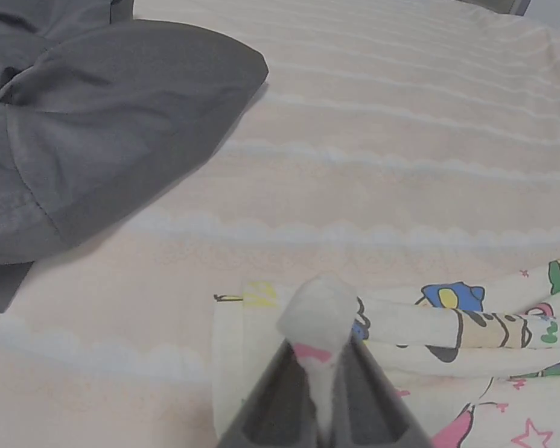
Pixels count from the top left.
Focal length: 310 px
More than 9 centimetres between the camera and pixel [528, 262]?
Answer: yep
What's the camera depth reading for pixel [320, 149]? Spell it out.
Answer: twenty-four centimetres
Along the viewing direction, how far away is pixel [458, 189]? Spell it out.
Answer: twenty-three centimetres
